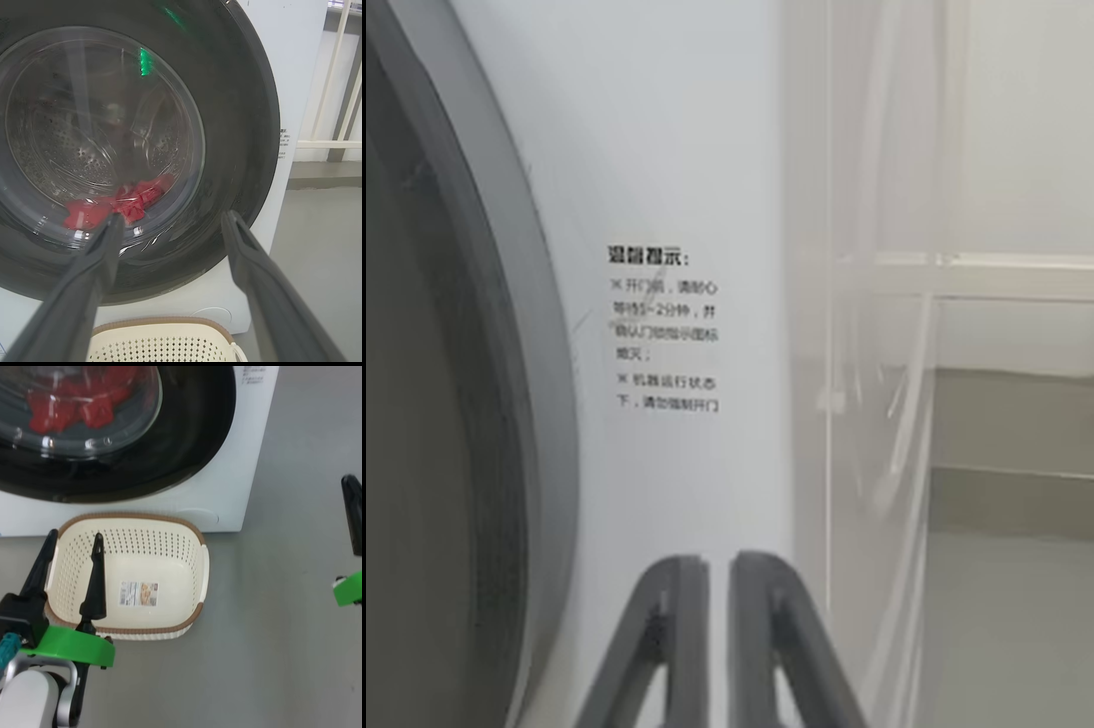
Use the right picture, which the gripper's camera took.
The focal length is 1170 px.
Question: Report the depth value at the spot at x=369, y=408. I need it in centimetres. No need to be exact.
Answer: 29 centimetres

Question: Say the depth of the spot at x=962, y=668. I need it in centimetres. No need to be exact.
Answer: 90 centimetres

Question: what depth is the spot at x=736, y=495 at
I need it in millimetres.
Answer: 314 millimetres

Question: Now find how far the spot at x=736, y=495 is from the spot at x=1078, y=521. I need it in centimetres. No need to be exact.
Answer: 81 centimetres

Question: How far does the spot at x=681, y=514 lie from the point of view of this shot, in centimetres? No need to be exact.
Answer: 32 centimetres

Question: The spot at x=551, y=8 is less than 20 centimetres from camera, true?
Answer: no

